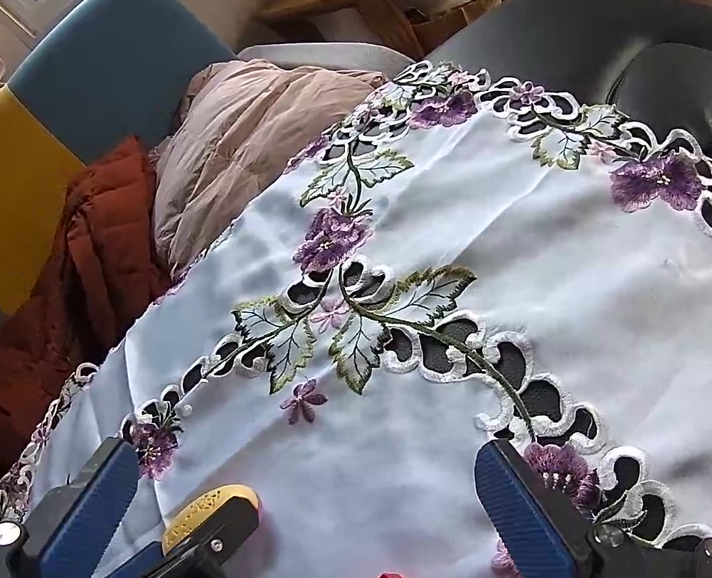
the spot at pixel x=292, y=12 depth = 80.9 cm
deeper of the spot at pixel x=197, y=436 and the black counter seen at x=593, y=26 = The black counter seen at x=593, y=26
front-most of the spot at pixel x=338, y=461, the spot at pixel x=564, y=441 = The spot at pixel x=564, y=441
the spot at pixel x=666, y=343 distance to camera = 16.2 cm
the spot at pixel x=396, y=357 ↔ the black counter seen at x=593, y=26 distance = 36.4 cm
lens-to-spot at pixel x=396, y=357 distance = 23.7 cm
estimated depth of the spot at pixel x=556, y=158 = 25.4 cm
